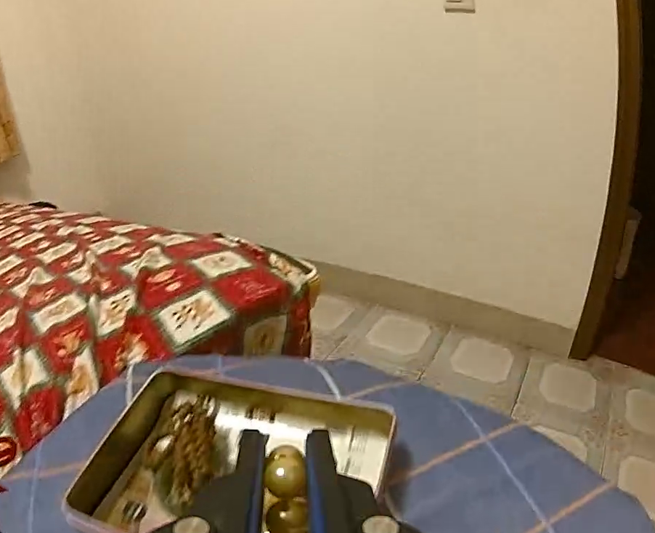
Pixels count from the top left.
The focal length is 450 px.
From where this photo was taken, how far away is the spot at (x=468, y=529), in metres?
0.251
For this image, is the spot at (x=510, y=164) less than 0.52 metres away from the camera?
No
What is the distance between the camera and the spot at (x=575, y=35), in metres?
0.918
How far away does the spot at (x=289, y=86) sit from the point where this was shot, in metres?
1.425
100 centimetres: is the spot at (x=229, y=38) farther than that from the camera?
Yes
